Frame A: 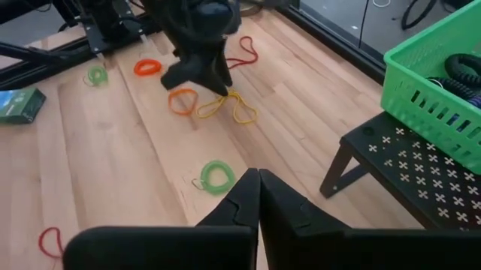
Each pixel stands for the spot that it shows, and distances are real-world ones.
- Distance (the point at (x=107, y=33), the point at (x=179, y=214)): 459 millimeters
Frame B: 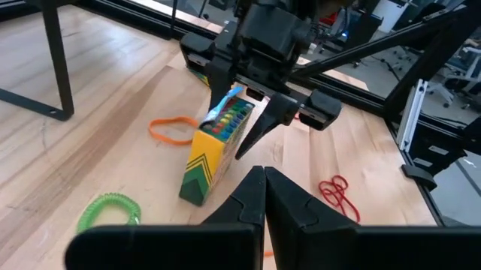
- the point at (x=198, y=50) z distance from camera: 251 millimeters
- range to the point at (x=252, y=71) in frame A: 476 millimeters
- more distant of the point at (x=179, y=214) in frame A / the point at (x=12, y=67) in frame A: the point at (x=12, y=67) in frame A
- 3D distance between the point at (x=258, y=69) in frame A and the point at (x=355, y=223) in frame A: 317 millimeters
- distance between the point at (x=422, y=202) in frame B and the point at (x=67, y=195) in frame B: 469 millimeters
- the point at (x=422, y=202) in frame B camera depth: 374 millimeters
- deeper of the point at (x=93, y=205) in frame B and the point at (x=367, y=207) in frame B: the point at (x=367, y=207) in frame B
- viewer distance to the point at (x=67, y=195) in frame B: 220 millimeters
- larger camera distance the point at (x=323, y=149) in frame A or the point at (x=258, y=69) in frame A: the point at (x=258, y=69) in frame A
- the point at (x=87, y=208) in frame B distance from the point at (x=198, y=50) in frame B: 183 millimeters
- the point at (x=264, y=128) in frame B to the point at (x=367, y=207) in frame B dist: 199 millimeters
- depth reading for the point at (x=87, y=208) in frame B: 213 millimeters
